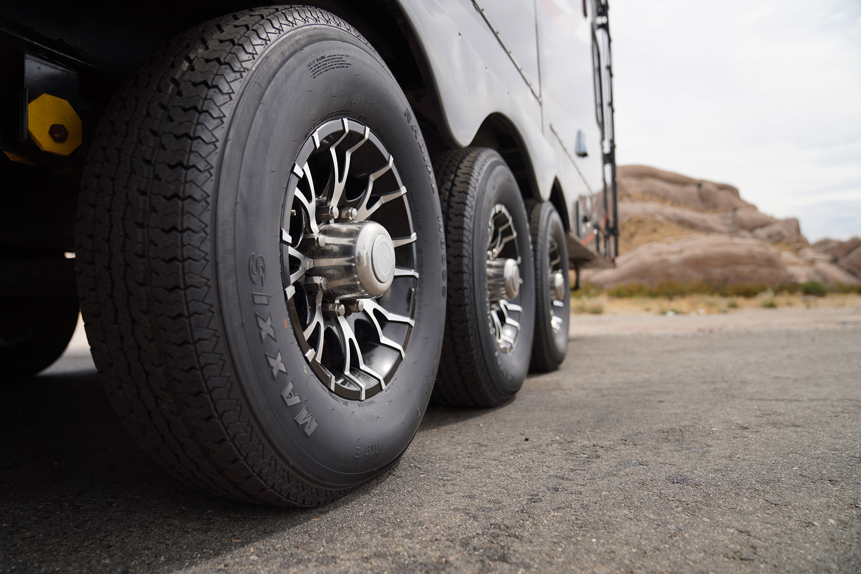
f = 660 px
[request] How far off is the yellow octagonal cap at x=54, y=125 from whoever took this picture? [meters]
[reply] About 0.978 meters.
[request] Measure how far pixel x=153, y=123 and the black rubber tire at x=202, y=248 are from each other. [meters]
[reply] About 0.202 meters.
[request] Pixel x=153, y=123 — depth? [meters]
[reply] About 0.919 meters.
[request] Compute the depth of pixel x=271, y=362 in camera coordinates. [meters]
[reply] About 0.935 meters.
